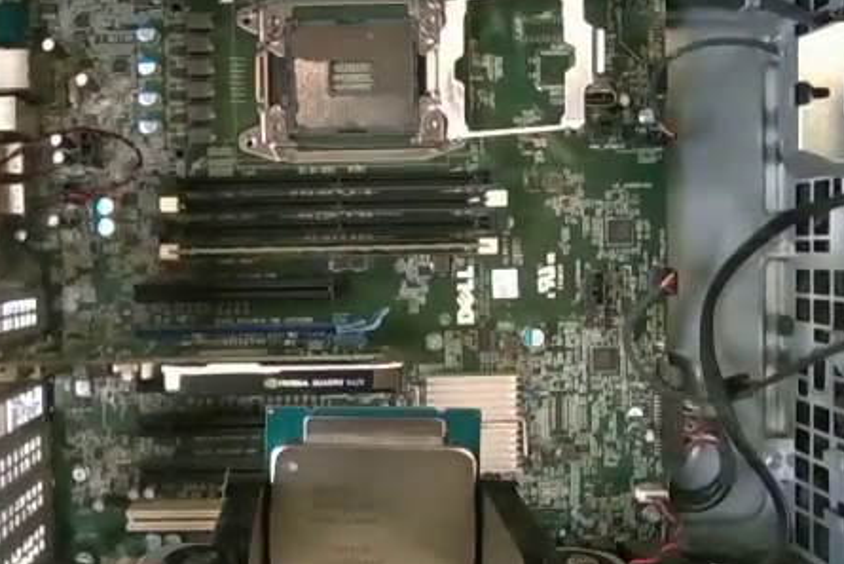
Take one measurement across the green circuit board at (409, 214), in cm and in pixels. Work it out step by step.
Real span ≈ 28.1 cm
Edge pixels: (50, 226), (664, 207)
Apparent span = √((664 − 50)² + (226 − 207)²) = 614 px
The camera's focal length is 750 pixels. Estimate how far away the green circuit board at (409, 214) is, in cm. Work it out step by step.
Distance = focal length × real span ÷ apparent span = 750 × 28.1 ÷ 614 = 34.3 cm
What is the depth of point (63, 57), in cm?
34.0
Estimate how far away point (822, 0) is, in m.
0.324
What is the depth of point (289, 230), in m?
0.340
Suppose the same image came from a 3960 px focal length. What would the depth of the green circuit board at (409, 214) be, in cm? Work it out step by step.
Distance = focal length × real span ÷ apparent span = 3960 × 28.1 ÷ 614 = 181.2 cm
